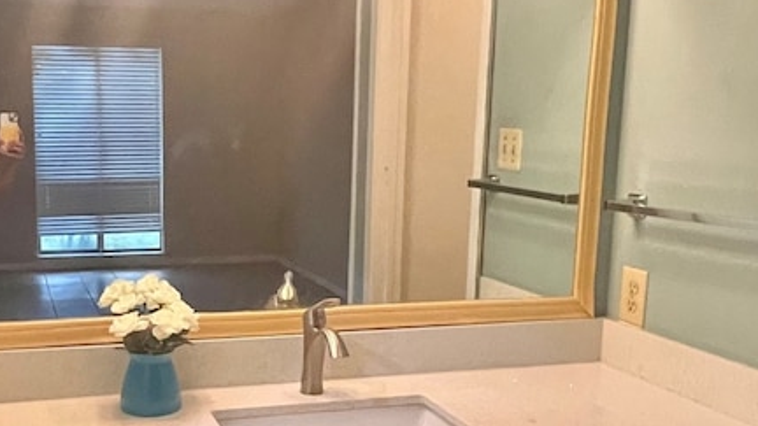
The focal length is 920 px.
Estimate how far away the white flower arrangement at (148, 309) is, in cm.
163.6
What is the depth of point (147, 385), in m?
1.644
